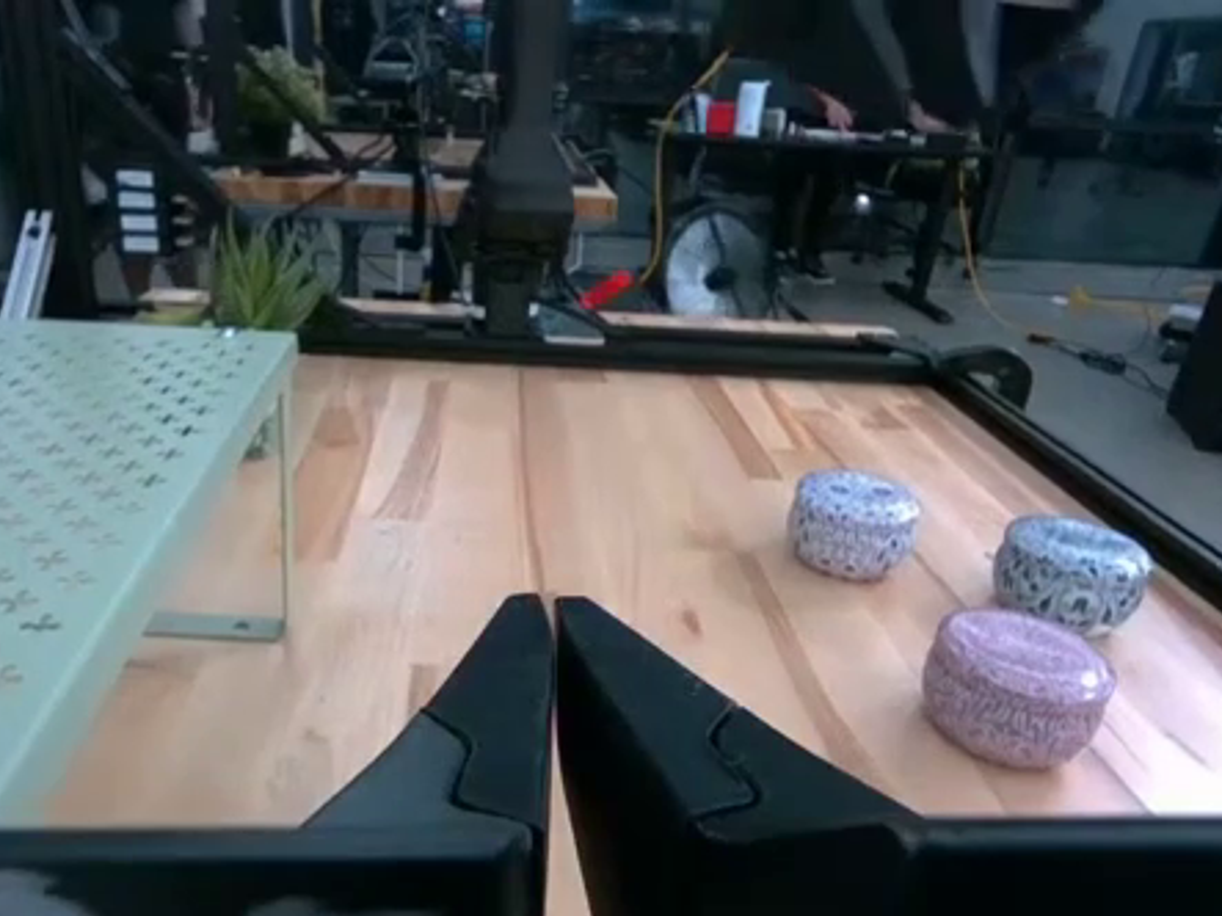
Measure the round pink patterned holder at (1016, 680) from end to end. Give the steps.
Actual size ~ 6.0 cm
Endpoints: (992, 761), (1039, 619)
Size in pixels = sqrt((1039 - 992)**2 + (761 - 619)**2) = 150 px
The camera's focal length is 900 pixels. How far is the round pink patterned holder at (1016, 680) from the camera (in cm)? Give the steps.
Depth = focal length * actual size / size in pixels = 900 * 6.0 / 150 = 36.0 cm
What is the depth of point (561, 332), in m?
0.769
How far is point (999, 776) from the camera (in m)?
0.337
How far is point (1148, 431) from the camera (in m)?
2.983
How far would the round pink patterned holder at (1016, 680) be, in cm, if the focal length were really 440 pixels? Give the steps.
Depth = focal length * actual size / size in pixels = 440 * 6.0 / 150 = 17.6 cm
